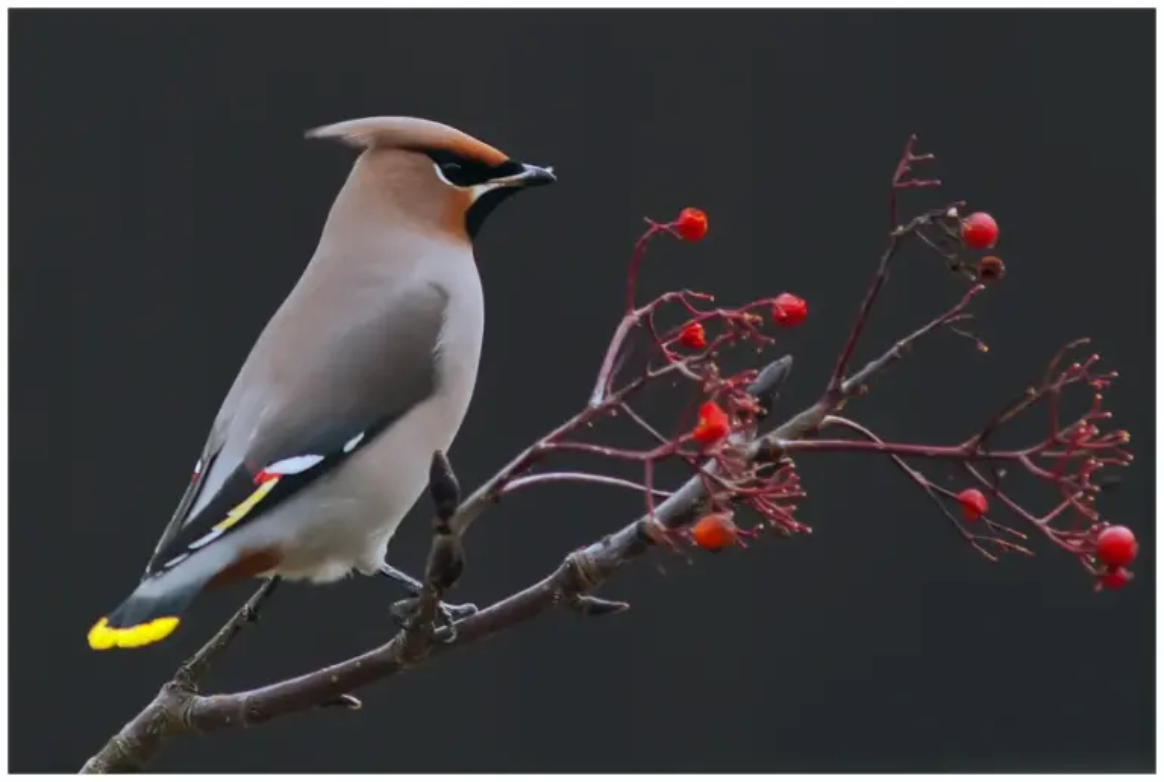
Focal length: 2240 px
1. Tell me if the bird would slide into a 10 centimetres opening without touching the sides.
Yes.
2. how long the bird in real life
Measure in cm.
18.9 centimetres.
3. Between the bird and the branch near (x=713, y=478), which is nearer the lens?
The branch.
